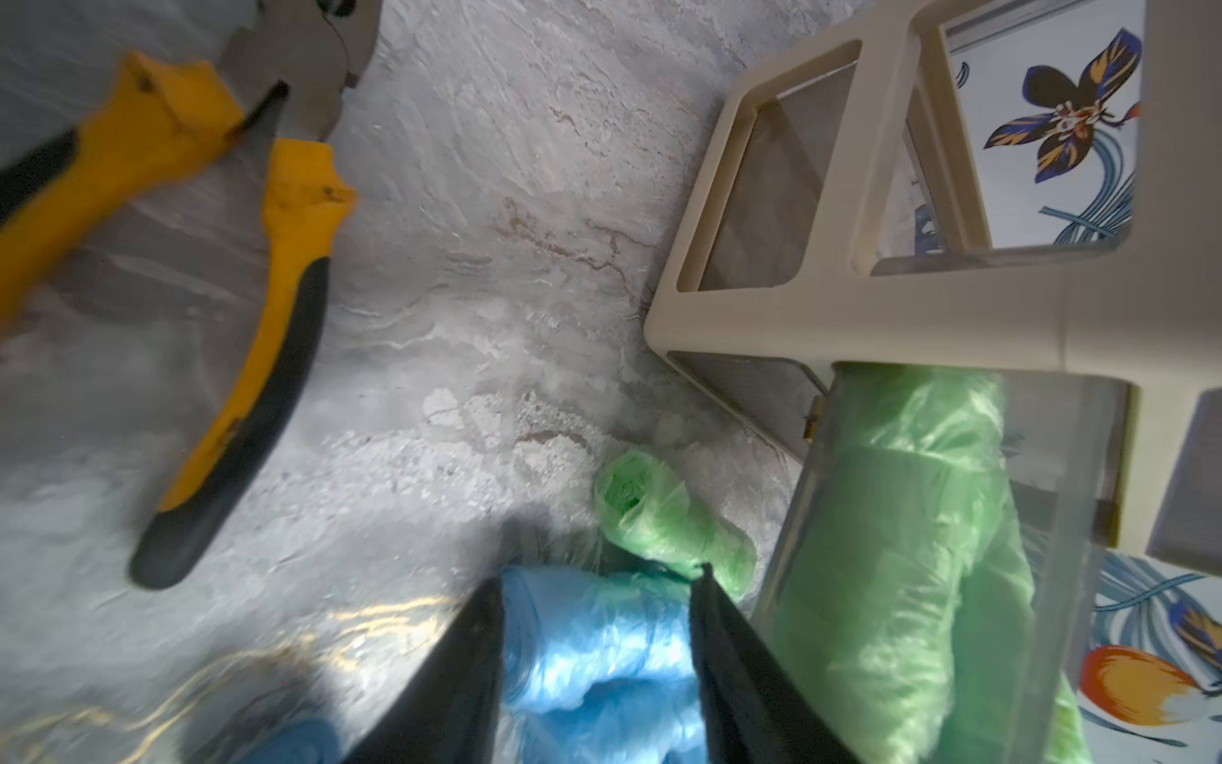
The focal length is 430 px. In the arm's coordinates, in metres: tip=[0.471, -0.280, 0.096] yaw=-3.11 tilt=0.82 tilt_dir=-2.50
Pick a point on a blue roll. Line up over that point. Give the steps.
Blue roll: at (592, 629)
Where the gripper would land: (458, 505)
Offset right in the picture ≈ 0.038 m
Offset up in the picture ≈ -0.044 m
Picture right, in the arm's axes = (cos(yaw), sin(yaw)) = (cos(-3.11), sin(-3.11)) = (-1.000, -0.032)
Picture up, in the arm's axes = (-sin(yaw), cos(yaw)) = (0.032, -1.000)
Move = offset right × picture right + offset up × picture up = 0.038 × (-1.000, -0.032) + (-0.044) × (0.032, -1.000) = (-0.039, 0.043) m
Target = tip + move = (0.471, -0.280) + (-0.039, 0.043) = (0.432, -0.237) m
Distance to move = √((-0.039)² + 0.043²) = 0.058 m
Lined up before moving (within 0.02 m)? 0.058 ≥ 0.02, so no
